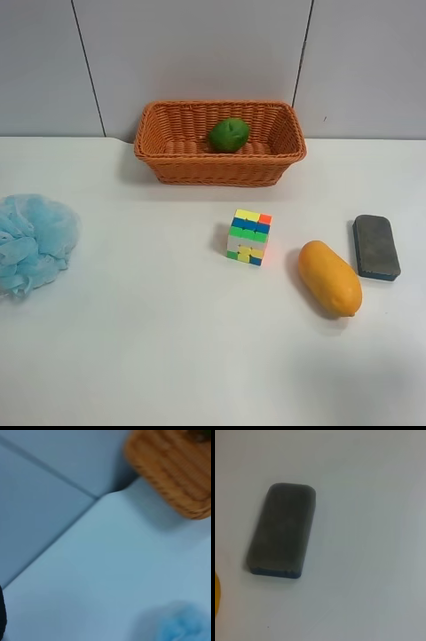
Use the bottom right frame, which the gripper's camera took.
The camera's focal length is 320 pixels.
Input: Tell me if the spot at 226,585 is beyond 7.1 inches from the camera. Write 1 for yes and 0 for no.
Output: 1
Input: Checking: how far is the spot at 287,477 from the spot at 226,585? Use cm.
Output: 17.0 centimeters
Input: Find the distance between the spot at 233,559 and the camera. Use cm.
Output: 38.5 centimeters
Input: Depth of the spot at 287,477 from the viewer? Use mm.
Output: 448 millimeters
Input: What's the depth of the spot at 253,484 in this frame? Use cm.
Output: 44.3 centimeters
